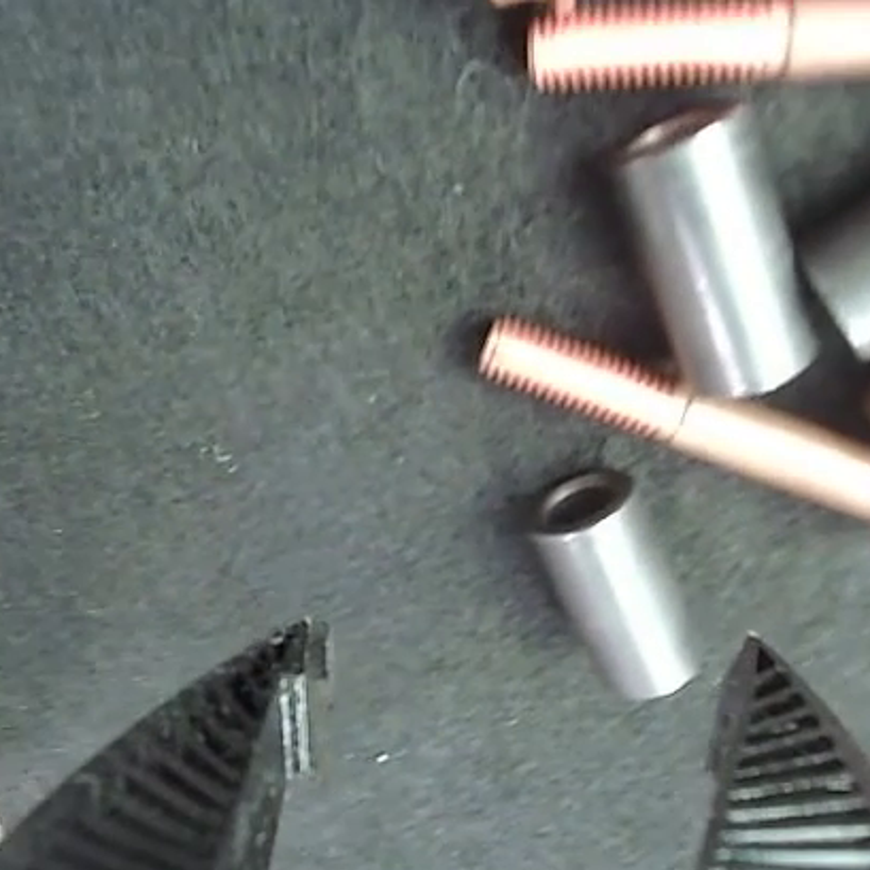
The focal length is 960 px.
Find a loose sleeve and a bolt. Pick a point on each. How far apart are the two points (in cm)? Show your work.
Loose sleeve: at (617, 590), depth ≈ 16.6 cm
Bolt: at (713, 432), depth ≈ 15.0 cm
Gap in the image plane ≈ 2.8 cm
Depth gap = 16.6 − 15.0 = 1.6 cm
Distance = √(gap in the image plane² + depth gap²) = √(2.8² + 1.6²) = 3.2 cm
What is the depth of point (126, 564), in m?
0.178
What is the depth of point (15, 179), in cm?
14.5
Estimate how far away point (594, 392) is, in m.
0.150
